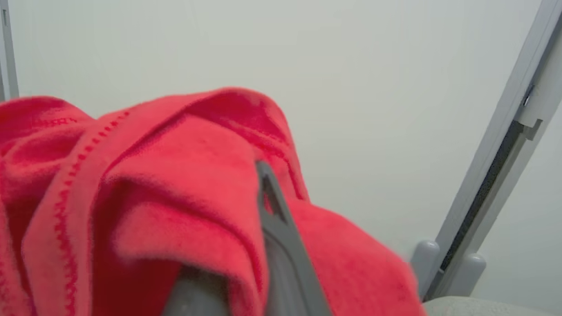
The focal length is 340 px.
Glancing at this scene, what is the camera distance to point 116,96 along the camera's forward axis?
691 millimetres

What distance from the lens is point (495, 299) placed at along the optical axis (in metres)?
0.680

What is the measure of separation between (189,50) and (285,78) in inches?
7.50

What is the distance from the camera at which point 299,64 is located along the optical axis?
1.919ft

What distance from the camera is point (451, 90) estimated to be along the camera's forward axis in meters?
0.550

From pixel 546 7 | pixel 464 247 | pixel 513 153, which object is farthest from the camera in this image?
pixel 464 247

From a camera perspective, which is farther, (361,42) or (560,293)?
(560,293)

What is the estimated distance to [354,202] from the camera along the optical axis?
665mm

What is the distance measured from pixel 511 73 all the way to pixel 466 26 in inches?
3.85

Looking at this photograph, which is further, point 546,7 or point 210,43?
point 210,43

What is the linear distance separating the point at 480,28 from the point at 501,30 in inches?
1.09

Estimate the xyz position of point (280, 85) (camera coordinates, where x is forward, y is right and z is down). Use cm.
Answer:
(60.5, -0.4, -12.9)

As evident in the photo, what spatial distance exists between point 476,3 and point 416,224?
37.9cm

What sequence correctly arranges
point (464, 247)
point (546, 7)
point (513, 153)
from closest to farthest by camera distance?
1. point (546, 7)
2. point (513, 153)
3. point (464, 247)

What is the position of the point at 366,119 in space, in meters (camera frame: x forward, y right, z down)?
(0.597, 0.144, -0.065)

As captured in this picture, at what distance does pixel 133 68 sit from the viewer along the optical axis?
0.658m

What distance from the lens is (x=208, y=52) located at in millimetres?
611

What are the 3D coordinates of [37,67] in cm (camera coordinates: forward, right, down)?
(71.0, -55.3, -20.6)

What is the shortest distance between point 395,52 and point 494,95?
16.4 cm

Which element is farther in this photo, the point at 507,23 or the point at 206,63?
the point at 206,63

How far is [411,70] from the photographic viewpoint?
551 mm

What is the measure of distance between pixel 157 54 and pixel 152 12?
0.078m

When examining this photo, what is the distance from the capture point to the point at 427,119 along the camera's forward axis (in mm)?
576
